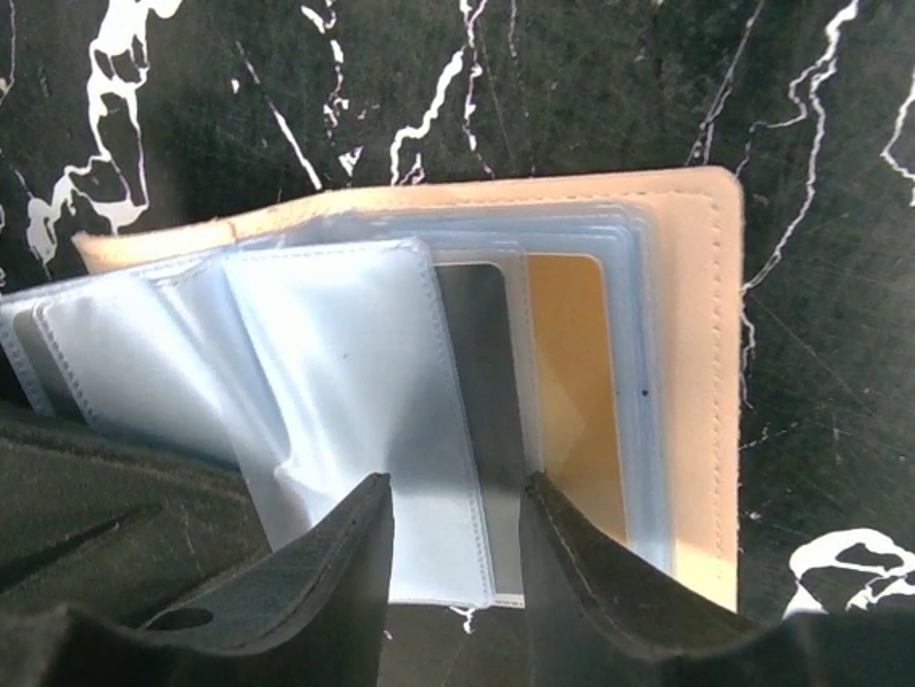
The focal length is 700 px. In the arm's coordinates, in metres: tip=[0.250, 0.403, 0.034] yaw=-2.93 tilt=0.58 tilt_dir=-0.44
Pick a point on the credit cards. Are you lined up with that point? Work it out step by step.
Credit cards: pixel (334, 371)
Going straight down, the gripper lands at: (457, 479)
Gap right in the image ~ -0.026 m
Gap up in the image ~ 0.022 m
Image right, in the arm's axes = (cos(yaw), sin(yaw)) = (cos(-2.93), sin(-2.93)) = (-0.978, -0.210)
Image up, in the arm's axes = (-sin(yaw), cos(yaw)) = (0.210, -0.978)
Move = gap right * image right + gap up * image up = -0.026 * (-0.978, -0.210) + 0.022 * (0.210, -0.978) = (0.030, -0.016) m
Goal = tip + move = (0.250, 0.403) + (0.030, -0.016) = (0.280, 0.387) m
Length of the move = sqrt(0.030**2 + (-0.016)**2) = 0.034 m
Lined up (within 0.02 m)? 0.034 >= 0.02, so no
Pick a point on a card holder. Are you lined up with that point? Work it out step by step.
Card holder: pixel (704, 355)
Going straight down, the gripper lands at: (457, 479)
Gap right in the image ~ 0.044 m
Gap up in the image ~ 0.033 m
Image right, in the arm's axes = (cos(yaw), sin(yaw)) = (cos(-2.93), sin(-2.93)) = (-0.978, -0.210)
Image up, in the arm's axes = (-sin(yaw), cos(yaw)) = (0.210, -0.978)
Move = gap right * image right + gap up * image up = 0.044 * (-0.978, -0.210) + 0.033 * (0.210, -0.978) = (-0.036, -0.042) m
Goal = tip + move = (0.250, 0.403) + (-0.036, -0.042) = (0.214, 0.361) m
Length of the move = sqrt((-0.036)**2 + (-0.042)**2) = 0.055 m
Lined up (within 0.02 m)? 0.055 >= 0.02, so no
